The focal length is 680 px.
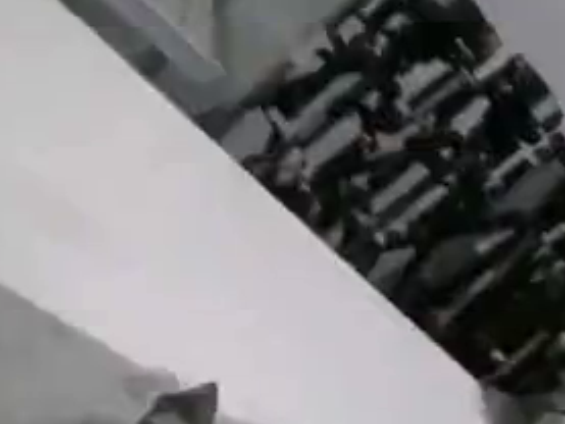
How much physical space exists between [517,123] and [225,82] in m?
0.601

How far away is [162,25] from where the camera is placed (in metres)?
0.871

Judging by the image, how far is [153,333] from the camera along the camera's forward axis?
34.7cm

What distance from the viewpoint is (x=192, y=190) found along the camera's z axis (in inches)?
19.26

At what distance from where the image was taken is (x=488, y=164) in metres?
1.267

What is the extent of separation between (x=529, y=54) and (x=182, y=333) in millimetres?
1547

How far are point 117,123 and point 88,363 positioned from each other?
21.1cm

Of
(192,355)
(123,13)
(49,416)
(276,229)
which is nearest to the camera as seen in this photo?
(49,416)

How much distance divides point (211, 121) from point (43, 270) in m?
0.573

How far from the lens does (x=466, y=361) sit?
4.536ft

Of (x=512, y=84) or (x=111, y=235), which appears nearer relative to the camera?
(x=111, y=235)

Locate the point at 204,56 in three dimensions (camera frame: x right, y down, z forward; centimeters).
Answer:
(-10.3, -20.9, 92.2)

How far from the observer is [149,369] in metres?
0.324

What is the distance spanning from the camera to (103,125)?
0.445 m

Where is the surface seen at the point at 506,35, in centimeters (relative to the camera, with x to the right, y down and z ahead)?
(54.9, -43.0, 163.4)

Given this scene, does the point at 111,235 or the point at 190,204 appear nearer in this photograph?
the point at 111,235

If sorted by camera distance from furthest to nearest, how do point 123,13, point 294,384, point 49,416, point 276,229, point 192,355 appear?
1. point 123,13
2. point 276,229
3. point 294,384
4. point 192,355
5. point 49,416

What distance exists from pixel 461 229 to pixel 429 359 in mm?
879

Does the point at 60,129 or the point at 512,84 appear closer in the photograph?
the point at 60,129

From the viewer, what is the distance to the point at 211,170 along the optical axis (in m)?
0.536

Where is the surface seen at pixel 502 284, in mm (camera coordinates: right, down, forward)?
(496, 163, 1488)

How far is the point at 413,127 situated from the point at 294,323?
632 millimetres

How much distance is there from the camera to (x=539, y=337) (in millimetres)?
1516
